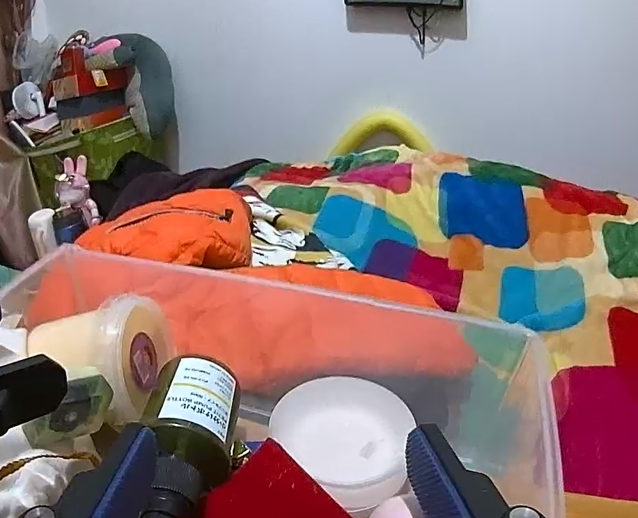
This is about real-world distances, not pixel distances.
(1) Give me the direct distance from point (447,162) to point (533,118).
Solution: 0.845 m
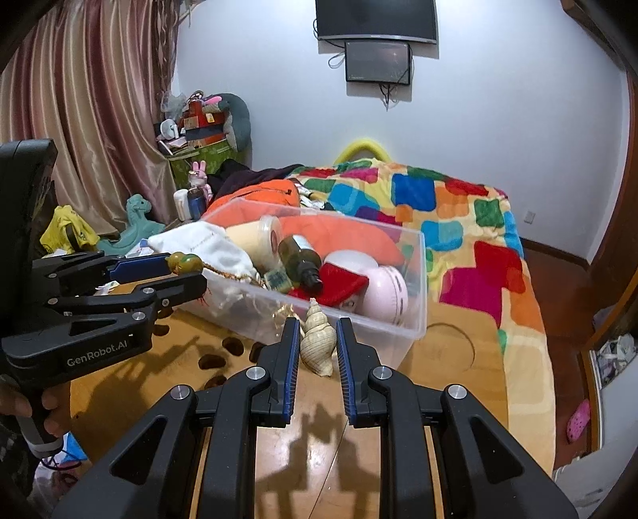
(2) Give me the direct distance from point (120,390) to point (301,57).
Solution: 1.855 m
